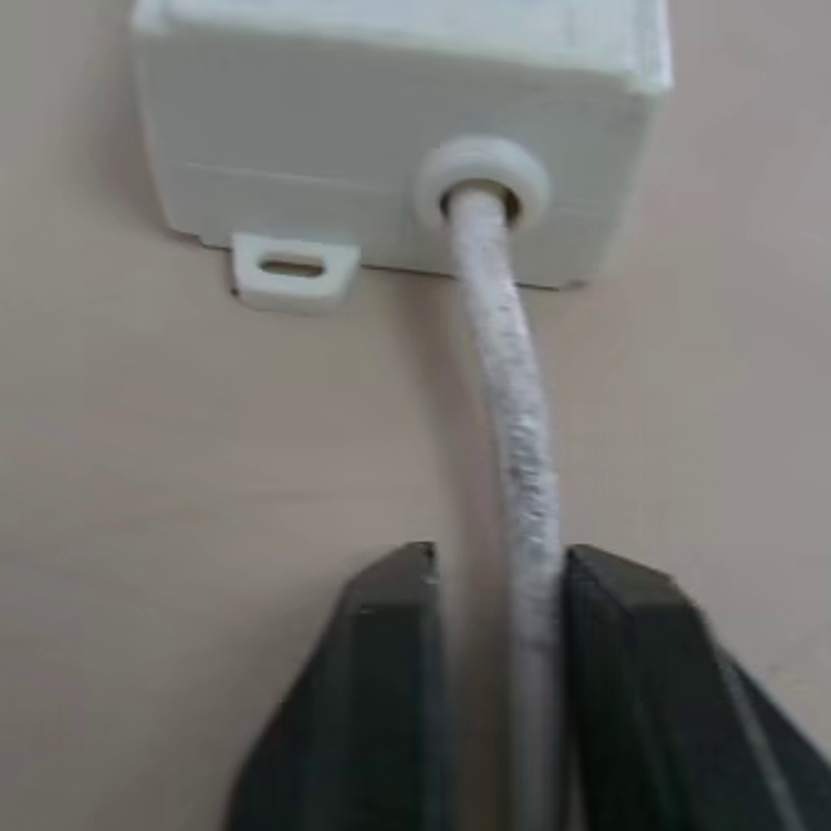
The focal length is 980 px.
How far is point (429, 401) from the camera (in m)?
0.117
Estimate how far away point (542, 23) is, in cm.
10.1
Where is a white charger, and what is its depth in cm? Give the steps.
Pixel: (347, 65)
Edge pixels: (142, 111), (656, 111)
Size in pixels = 656 - 142 = 514 px
Physical size ≈ 5.6 cm
Distance = focal length · physical size / size in pixels = 980 · 5.6 / 514 = 10.7 cm
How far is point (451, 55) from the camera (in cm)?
10.0
